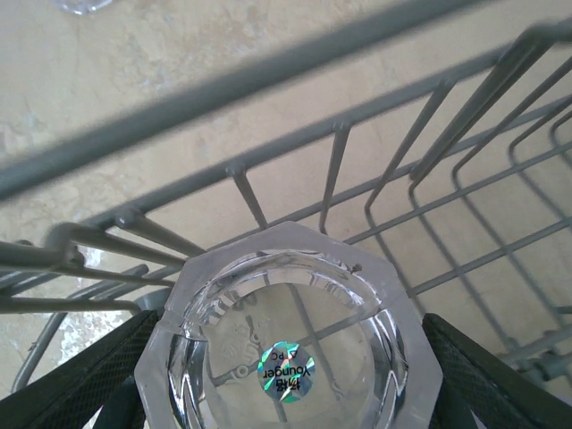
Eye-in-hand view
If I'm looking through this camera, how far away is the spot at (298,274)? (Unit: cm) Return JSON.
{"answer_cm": 9.0}
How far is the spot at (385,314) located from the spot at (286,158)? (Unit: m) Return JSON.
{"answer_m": 0.192}
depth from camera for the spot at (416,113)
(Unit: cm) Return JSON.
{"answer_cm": 26.6}
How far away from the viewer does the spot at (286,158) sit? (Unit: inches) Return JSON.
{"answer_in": 10.3}
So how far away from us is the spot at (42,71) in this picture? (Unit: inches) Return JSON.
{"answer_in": 11.4}
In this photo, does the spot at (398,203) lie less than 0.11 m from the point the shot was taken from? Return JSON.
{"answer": false}
